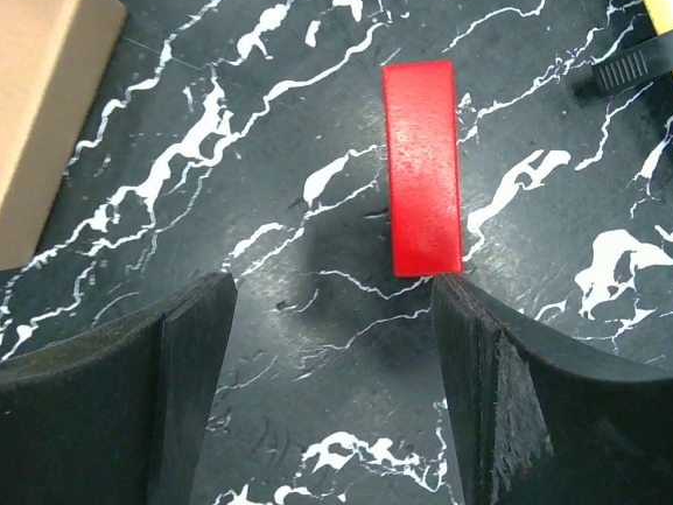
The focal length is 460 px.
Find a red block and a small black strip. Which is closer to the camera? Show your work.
Red block: pixel (422, 168), depth ≈ 18.6 cm
Small black strip: pixel (639, 56), depth ≈ 15.9 cm
Comparison: 15.9 < 18.6
Answer: small black strip
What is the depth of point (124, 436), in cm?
8.1
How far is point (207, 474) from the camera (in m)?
0.22
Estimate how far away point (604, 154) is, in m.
0.19
